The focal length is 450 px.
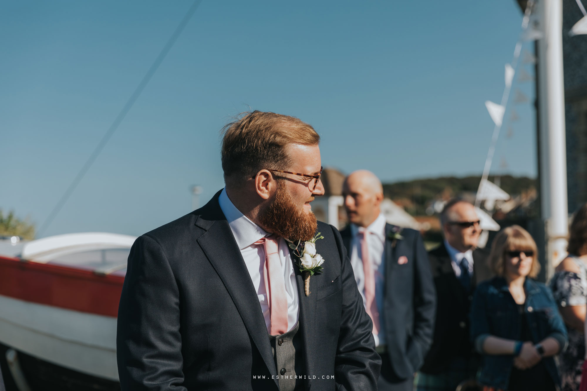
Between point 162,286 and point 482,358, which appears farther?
point 482,358

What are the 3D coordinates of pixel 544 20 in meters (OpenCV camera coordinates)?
(3.20, -2.23, 5.79)

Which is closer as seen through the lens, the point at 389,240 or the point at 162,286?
the point at 162,286

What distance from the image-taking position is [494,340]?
3.43 meters

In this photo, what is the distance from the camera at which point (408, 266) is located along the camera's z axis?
139 inches

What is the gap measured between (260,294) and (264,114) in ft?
2.37

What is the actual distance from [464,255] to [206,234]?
3137 mm

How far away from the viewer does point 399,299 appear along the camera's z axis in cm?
343

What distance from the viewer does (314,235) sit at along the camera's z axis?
1.93m

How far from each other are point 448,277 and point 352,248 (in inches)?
40.5

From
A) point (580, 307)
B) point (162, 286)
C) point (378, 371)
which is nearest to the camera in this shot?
point (162, 286)

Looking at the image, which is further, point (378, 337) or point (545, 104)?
point (545, 104)

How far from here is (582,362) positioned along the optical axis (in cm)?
316

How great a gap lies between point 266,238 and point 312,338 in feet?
1.44

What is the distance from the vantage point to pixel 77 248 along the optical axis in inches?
209

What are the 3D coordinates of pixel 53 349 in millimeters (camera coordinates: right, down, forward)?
(-2607, 1675, 4914)

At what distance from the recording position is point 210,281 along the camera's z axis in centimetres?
168

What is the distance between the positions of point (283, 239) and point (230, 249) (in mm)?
267

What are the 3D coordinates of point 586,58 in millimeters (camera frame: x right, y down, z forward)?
(11375, -5320, 17578)

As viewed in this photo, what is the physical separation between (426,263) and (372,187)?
0.76 m

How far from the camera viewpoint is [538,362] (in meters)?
3.34

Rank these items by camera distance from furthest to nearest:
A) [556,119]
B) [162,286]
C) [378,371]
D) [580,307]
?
[556,119] → [580,307] → [378,371] → [162,286]

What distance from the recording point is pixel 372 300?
11.4 feet
